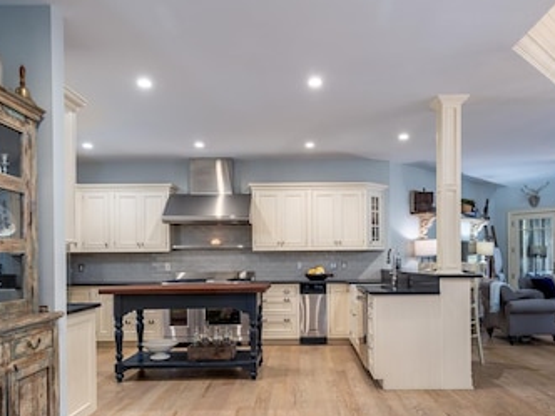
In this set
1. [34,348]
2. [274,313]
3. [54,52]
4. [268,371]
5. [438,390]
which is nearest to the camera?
[34,348]

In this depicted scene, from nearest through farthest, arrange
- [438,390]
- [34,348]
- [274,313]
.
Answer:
[34,348]
[438,390]
[274,313]

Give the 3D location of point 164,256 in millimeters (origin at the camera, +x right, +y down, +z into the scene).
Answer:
(-1706, 795, 6705)

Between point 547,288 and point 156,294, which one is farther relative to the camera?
point 547,288

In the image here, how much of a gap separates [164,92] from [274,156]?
2.66 metres

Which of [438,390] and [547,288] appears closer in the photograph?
[438,390]

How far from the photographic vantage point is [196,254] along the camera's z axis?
6.67 meters

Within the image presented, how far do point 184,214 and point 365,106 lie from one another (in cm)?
310

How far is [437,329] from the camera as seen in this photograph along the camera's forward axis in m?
3.74

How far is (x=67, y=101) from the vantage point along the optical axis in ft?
11.7

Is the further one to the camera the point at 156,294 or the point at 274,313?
the point at 274,313

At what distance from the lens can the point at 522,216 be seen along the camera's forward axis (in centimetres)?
834

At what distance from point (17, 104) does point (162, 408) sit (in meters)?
2.38

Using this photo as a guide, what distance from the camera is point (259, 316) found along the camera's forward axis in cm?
464

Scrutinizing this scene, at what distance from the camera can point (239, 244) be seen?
661 centimetres

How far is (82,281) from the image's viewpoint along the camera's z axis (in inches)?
265

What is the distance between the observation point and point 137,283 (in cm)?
646

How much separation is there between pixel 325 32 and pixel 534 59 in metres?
1.73

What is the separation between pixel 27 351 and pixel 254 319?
2.44 metres

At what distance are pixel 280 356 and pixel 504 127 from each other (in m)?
3.83

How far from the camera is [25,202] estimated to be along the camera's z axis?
2.41 meters

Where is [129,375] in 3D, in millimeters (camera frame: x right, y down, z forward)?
(-1549, 1794, 4472)

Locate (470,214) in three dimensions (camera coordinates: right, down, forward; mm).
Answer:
(3699, 164, 7921)
